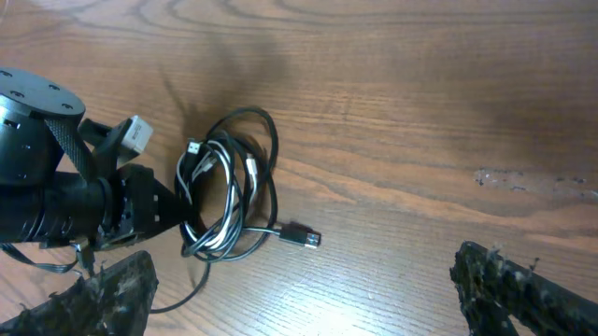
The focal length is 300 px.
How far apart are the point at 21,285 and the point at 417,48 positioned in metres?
0.664

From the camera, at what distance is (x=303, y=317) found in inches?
11.54

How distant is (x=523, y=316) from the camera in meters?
0.067

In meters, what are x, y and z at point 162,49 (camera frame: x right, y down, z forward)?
(-0.206, -0.179, 0.462)

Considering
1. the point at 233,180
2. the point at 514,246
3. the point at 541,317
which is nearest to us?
the point at 541,317

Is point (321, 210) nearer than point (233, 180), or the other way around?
point (321, 210)

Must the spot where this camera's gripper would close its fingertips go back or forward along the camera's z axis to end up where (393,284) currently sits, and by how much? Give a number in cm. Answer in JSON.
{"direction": "forward", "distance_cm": 17.3}

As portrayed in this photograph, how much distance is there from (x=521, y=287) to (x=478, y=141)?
0.764 ft

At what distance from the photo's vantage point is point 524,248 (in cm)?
23.7

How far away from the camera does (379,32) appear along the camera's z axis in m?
0.325

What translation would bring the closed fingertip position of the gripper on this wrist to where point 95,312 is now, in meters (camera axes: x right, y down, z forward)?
(-0.046, -0.001, -0.025)

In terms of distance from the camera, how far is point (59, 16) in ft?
2.026

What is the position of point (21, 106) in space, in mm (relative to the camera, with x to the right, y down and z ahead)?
(-163, -36, 178)

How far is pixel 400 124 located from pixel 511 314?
0.243 m

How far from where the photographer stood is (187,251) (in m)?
0.339

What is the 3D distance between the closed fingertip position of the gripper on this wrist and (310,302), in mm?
221

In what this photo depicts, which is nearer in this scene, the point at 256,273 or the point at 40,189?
the point at 40,189

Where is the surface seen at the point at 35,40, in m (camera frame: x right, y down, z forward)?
(-0.553, -0.267, 0.636)

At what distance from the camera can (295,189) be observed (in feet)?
1.067

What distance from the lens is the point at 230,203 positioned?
32.5 centimetres

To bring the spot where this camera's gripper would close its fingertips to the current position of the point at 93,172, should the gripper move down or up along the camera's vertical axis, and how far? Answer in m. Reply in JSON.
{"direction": "up", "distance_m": 0.030}

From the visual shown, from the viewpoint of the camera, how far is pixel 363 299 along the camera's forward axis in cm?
27.6

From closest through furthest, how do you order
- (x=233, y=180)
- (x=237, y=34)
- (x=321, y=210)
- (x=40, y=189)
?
(x=40, y=189) < (x=321, y=210) < (x=233, y=180) < (x=237, y=34)

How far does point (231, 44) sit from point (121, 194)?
0.803 ft

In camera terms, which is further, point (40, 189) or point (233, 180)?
point (233, 180)

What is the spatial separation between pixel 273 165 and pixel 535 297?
29.1 cm

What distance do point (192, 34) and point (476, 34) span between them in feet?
1.199
